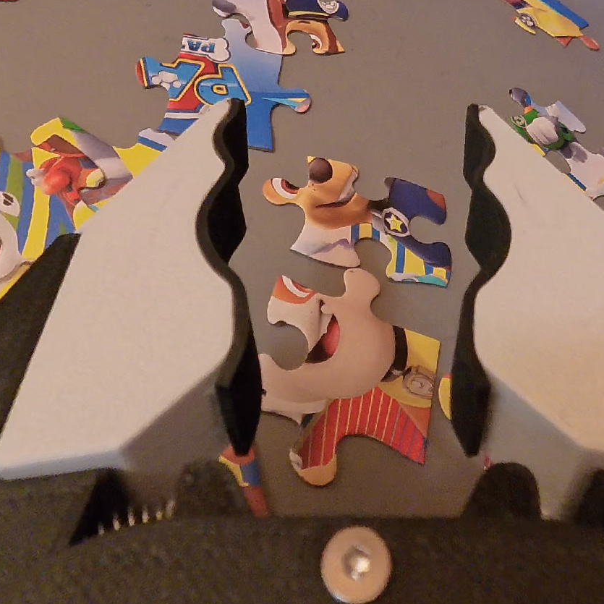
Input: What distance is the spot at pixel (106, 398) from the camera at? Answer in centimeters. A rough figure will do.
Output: 8
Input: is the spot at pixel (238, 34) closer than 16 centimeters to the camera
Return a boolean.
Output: False
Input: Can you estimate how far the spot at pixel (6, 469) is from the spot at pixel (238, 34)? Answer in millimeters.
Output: 221
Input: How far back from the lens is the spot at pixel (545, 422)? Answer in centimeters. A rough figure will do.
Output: 7
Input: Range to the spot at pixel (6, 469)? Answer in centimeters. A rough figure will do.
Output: 7
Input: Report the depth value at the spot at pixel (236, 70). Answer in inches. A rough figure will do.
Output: 9
